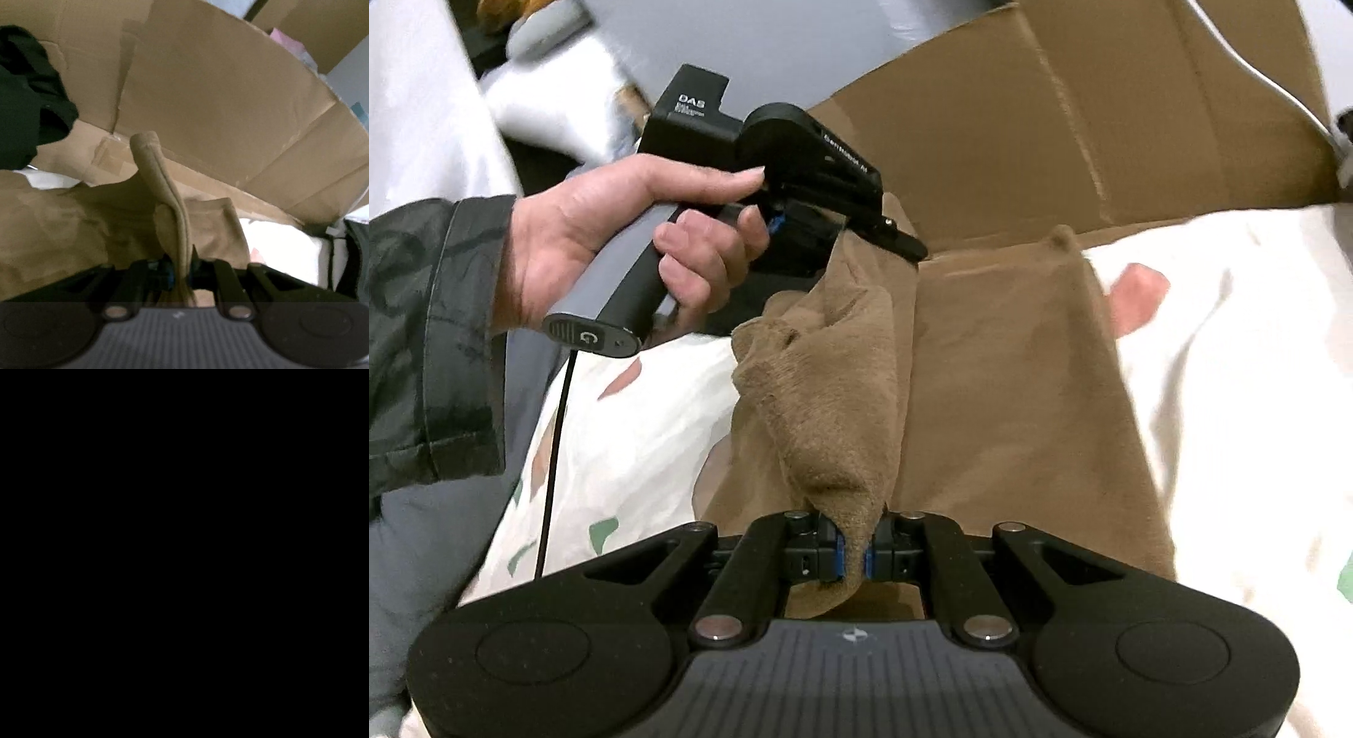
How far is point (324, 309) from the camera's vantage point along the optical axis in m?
0.049

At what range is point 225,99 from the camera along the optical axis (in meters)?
0.216

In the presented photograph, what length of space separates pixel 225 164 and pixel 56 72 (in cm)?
27.7

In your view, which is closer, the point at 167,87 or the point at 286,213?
the point at 167,87

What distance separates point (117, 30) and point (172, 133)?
0.500 feet

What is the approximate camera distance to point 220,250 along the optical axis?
23.6cm

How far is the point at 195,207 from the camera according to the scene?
0.851ft

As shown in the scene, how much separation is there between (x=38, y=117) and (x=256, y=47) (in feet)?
0.825

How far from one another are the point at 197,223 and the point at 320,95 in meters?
0.206

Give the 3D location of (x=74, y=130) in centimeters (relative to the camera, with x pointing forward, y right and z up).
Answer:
(26.9, -15.9, 8.2)

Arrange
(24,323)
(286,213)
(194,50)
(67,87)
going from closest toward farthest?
(24,323), (194,50), (67,87), (286,213)

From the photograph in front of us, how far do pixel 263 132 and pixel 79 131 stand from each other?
25.1 cm

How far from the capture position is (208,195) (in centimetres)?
30.9

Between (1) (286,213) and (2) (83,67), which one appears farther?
(1) (286,213)

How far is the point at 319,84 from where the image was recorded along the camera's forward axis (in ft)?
0.543

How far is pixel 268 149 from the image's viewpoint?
0.260 metres

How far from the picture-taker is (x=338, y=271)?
30.0 cm

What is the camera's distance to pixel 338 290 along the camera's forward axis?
278 millimetres

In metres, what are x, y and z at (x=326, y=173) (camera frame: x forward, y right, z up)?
(0.260, 0.211, 0.020)

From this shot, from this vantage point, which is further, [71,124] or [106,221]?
[71,124]

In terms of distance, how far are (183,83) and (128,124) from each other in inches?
4.12

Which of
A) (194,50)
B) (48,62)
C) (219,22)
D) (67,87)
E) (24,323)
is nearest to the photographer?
(24,323)

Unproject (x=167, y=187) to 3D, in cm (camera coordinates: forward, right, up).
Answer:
(11.1, -0.9, -0.1)
